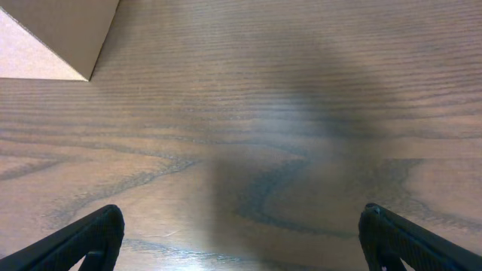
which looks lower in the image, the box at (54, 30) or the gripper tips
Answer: the gripper tips
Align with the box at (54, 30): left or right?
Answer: left
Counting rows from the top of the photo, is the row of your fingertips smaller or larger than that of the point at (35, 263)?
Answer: smaller
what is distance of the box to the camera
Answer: 185 mm
